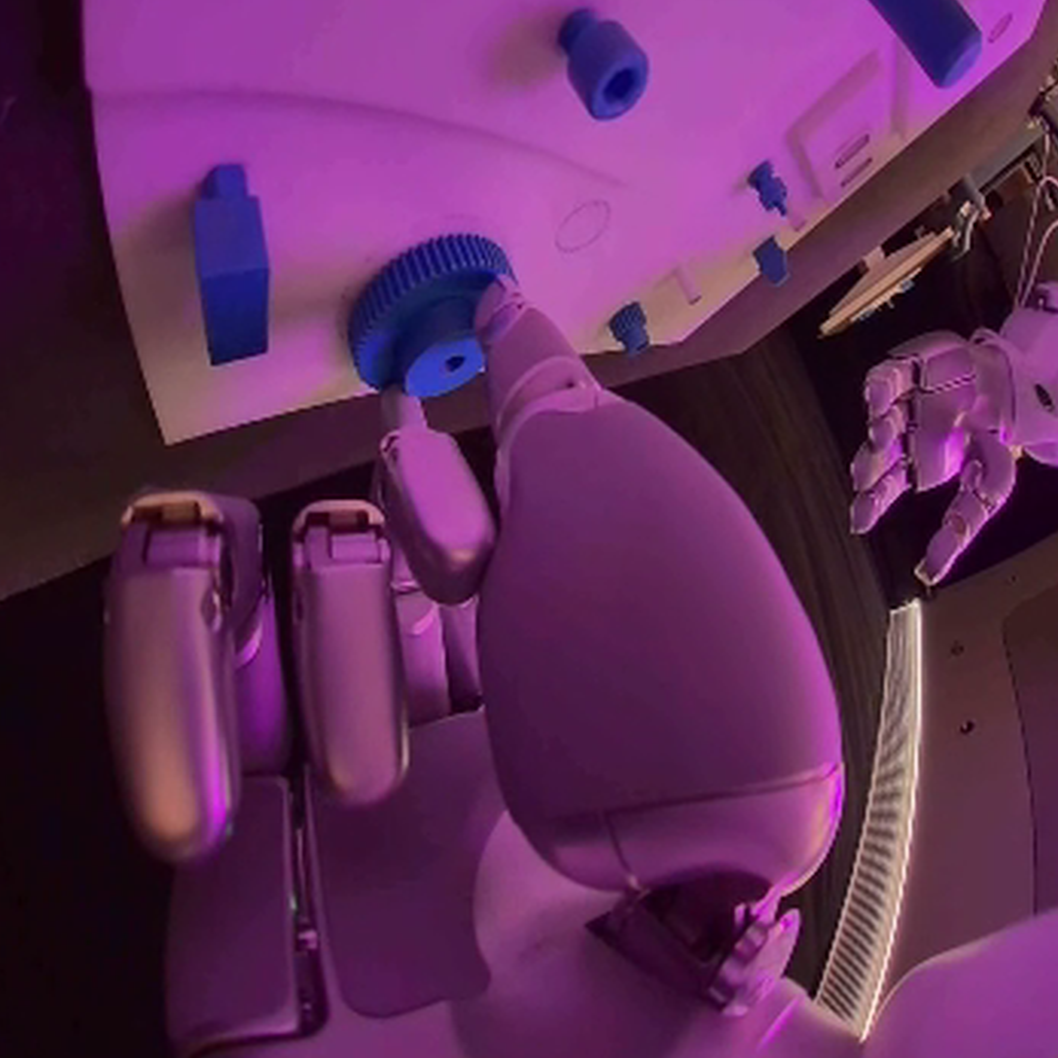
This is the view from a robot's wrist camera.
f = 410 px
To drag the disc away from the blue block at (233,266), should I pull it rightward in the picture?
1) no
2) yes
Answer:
2
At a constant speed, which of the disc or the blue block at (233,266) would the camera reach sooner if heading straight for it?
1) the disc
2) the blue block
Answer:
2
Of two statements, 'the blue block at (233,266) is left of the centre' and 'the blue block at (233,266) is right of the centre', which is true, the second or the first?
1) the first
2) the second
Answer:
1
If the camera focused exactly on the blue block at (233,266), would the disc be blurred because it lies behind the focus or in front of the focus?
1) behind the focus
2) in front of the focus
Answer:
1
